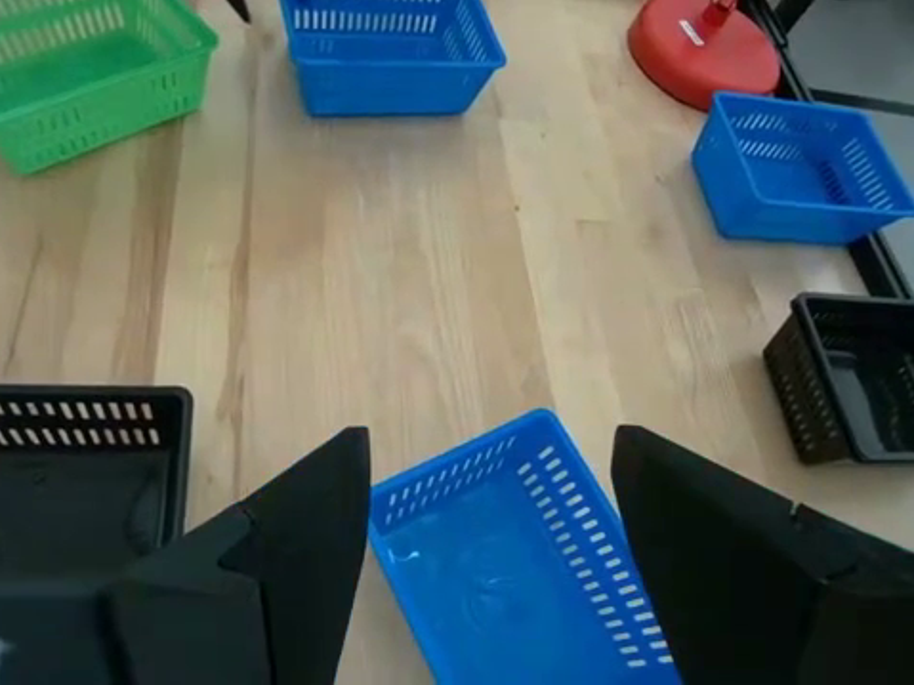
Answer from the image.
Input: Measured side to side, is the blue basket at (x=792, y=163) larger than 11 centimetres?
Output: yes
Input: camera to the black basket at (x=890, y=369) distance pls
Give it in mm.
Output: Around 456 millimetres.
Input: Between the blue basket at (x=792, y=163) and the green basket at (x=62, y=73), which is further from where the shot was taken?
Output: The blue basket sits farther back.
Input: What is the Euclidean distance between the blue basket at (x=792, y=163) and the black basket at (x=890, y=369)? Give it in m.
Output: Estimated: 0.198 metres.
